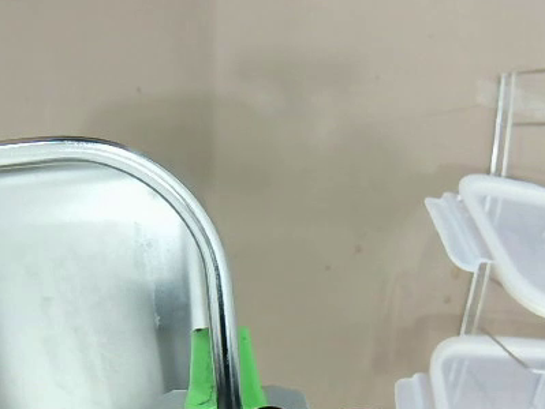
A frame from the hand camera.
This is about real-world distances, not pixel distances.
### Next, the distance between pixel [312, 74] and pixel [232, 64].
around 5.5 cm

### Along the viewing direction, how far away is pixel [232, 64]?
around 33.6 cm

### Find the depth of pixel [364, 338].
around 36.7 cm

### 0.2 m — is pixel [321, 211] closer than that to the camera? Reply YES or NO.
NO

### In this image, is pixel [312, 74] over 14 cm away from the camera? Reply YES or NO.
YES

